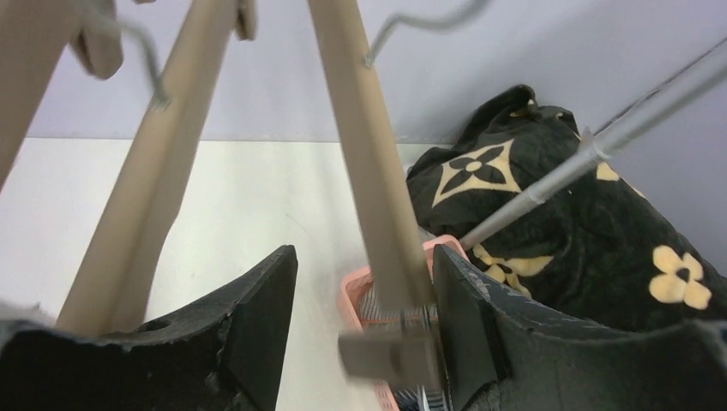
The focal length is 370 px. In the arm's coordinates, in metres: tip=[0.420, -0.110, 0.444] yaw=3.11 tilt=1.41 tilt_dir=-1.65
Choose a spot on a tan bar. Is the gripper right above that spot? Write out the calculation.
Tan bar: pixel (105, 307)
Where the gripper would land: (280, 370)
Gap right in the picture ~ -0.080 m
Gap up in the picture ~ -0.031 m (as if seen from straight overhead; perspective puts the point's pixel above the landing spot)
Picture right, in the arm's axes = (cos(yaw), sin(yaw)) = (cos(3.11), sin(3.11)) = (-1.000, 0.032)
Picture up, in the arm's axes = (-sin(yaw), cos(yaw)) = (-0.032, -1.000)
Move = gap right * picture right + gap up * picture up = -0.080 * (-1.000, 0.032) + (-0.031) * (-0.032, -1.000) = (0.081, 0.028) m
Goal = tip + move = (0.420, -0.110) + (0.081, 0.028) = (0.501, -0.082) m
Length of the move = sqrt(0.081**2 + 0.028**2) = 0.086 m
Lined up (within 0.02 m)? 0.086 >= 0.02, so no
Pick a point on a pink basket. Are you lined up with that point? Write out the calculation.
Pink basket: pixel (357, 282)
Where the gripper would land: (280, 370)
Gap right in the picture ~ 0.092 m
Gap up in the picture ~ 0.113 m
Picture right, in the arm's axes = (cos(yaw), sin(yaw)) = (cos(3.11), sin(3.11)) = (-1.000, 0.032)
Picture up, in the arm's axes = (-sin(yaw), cos(yaw)) = (-0.032, -1.000)
Move = gap right * picture right + gap up * picture up = 0.092 * (-1.000, 0.032) + 0.113 * (-0.032, -1.000) = (-0.096, -0.110) m
Goal = tip + move = (0.420, -0.110) + (-0.096, -0.110) = (0.324, -0.220) m
Length of the move = sqrt((-0.096)**2 + (-0.110)**2) = 0.146 m
Lined up (within 0.02 m)? 0.146 >= 0.02, so no
